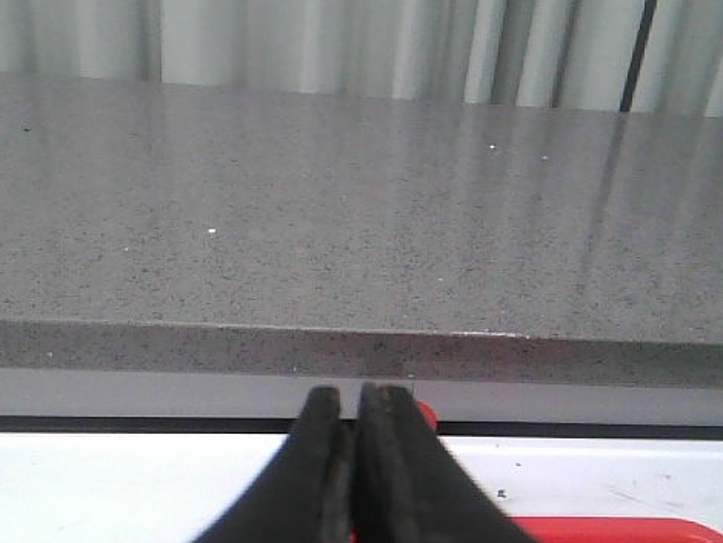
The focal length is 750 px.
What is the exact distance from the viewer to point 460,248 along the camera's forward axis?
66.2cm

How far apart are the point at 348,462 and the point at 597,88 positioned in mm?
1060

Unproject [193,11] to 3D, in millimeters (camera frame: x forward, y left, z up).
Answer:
(1000, 222, 343)

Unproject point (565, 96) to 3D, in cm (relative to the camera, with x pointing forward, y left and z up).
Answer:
(110.0, -29.7, 25.5)

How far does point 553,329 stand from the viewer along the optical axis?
21.77 inches

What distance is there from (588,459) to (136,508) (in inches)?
12.91

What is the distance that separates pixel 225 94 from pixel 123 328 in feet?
1.922

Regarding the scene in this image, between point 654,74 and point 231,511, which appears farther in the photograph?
point 654,74

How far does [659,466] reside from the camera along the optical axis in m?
0.570

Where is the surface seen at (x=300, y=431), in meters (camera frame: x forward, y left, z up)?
(0.105, 0.008, -0.022)

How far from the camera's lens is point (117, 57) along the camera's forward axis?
1.057 m

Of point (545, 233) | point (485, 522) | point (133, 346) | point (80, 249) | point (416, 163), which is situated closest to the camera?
point (485, 522)

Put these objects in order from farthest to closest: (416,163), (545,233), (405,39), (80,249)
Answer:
(405,39) > (416,163) > (545,233) > (80,249)

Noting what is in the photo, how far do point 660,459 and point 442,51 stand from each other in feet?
2.169

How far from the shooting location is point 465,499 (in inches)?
3.37

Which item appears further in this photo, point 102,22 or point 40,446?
point 102,22

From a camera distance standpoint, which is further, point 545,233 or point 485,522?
point 545,233

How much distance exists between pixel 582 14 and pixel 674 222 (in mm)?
420

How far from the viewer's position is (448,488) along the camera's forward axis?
88mm

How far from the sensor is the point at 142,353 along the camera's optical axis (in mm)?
533

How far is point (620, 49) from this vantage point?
1049 millimetres

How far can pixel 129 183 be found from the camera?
0.735 m

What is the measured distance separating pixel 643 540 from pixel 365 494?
1.376ft
